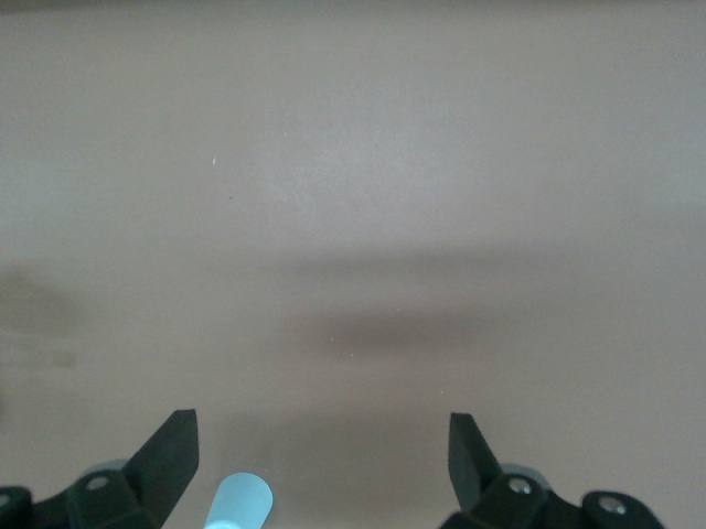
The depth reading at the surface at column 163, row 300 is 0.540 m.
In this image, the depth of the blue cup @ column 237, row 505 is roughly 0.513 m.
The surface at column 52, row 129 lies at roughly 0.518 m from the camera.
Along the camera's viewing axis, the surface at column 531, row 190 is 0.504 m out.
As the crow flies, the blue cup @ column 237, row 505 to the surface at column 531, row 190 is 0.518 m.
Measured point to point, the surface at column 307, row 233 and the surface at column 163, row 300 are 0.204 m apart.
